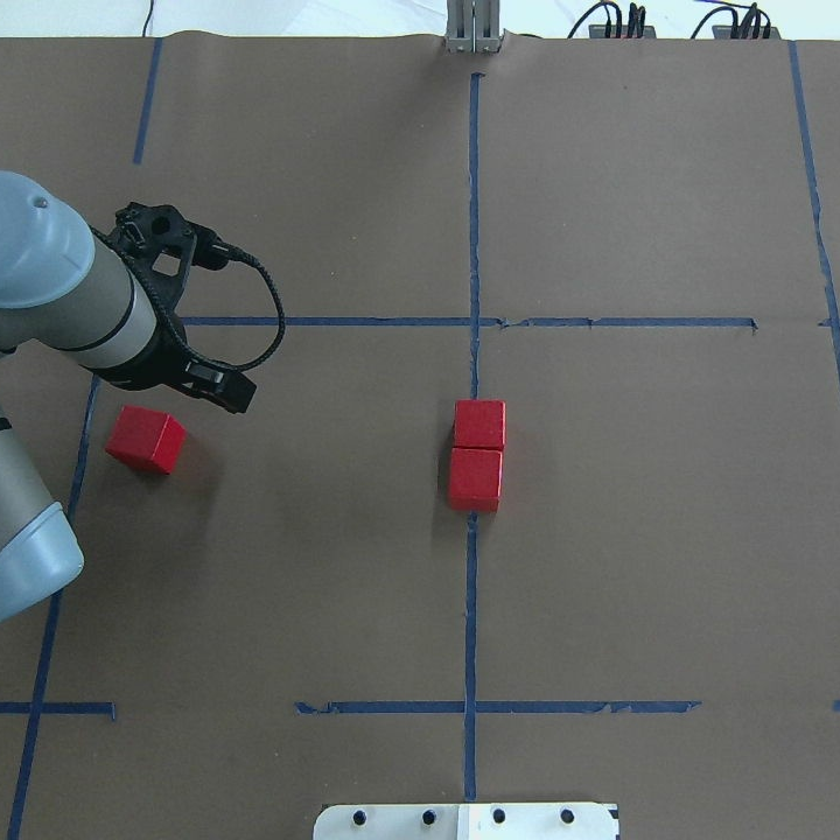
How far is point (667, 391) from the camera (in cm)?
86.9
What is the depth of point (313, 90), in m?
1.01
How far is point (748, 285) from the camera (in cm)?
92.0
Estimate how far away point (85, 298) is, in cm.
49.6
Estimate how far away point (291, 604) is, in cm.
78.9
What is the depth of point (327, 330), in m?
0.90
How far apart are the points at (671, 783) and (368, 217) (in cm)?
67.2
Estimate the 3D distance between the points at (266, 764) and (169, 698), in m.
0.11
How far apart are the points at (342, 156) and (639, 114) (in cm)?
36.6
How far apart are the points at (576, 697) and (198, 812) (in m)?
0.35
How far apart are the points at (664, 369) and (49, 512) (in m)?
0.61
